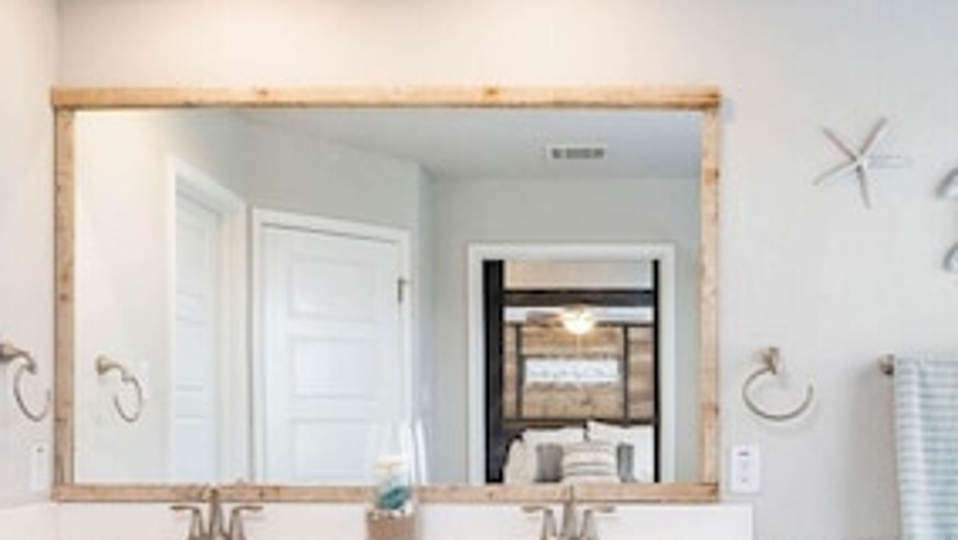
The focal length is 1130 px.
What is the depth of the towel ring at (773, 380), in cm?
287.9
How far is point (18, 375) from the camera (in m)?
2.69
